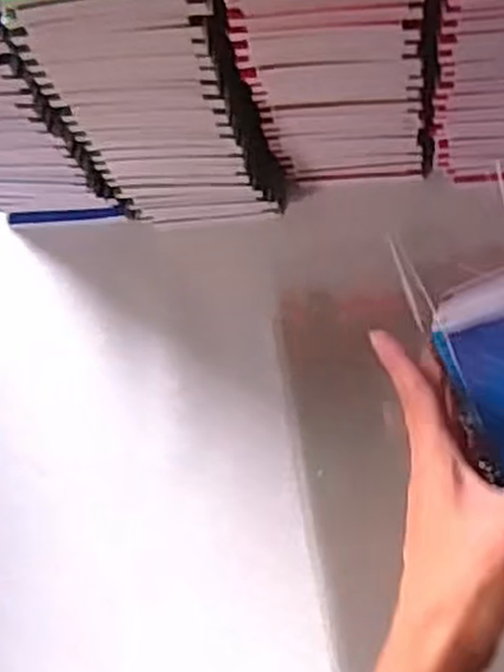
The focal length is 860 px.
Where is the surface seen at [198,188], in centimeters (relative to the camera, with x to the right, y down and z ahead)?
(-3.1, -9.0, 51.2)

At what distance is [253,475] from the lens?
50.9cm

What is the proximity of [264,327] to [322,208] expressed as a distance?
85 millimetres

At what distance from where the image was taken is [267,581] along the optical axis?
19.46 inches

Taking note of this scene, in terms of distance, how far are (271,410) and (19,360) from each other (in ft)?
0.533

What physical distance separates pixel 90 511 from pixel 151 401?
71 mm

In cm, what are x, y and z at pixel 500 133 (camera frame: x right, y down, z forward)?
(14.5, -11.8, 47.6)

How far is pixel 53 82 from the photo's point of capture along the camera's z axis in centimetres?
41.9

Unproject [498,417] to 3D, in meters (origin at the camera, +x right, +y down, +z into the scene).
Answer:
(0.123, 0.039, 0.423)

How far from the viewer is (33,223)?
1.919 feet

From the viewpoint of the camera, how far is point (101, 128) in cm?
46.1

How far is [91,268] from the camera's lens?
1.864 ft

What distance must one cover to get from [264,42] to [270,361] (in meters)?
0.201

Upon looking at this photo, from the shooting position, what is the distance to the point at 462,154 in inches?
19.65

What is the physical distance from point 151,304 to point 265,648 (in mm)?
211

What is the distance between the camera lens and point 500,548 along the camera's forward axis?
13.20 inches

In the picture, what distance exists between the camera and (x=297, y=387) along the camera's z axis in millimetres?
511
